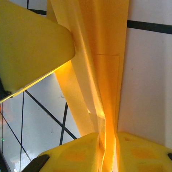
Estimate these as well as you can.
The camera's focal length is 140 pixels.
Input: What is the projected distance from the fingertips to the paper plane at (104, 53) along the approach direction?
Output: 2.2 centimeters
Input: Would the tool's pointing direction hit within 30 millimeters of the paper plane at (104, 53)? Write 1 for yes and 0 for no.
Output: 0
